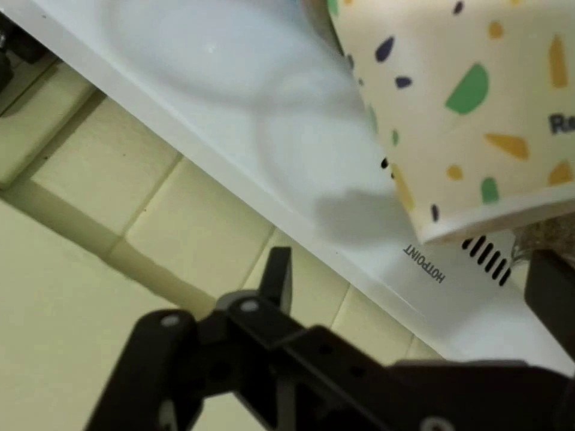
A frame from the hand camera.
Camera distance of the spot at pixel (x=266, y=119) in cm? 24.6 centimeters.
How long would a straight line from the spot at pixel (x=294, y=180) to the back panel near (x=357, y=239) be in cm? 5.9 centimeters.
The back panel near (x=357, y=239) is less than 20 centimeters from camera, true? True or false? False.
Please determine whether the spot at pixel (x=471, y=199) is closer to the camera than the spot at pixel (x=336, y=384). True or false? False.
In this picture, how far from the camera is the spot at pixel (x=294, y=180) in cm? 26.0 centimeters.
